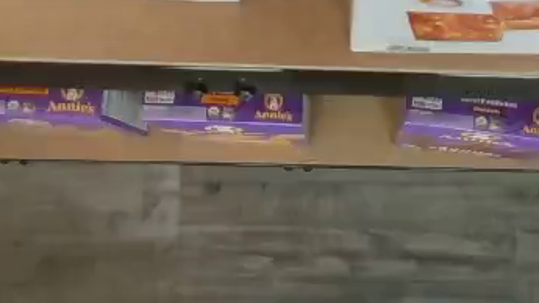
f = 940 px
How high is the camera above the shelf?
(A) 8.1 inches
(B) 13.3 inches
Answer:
B
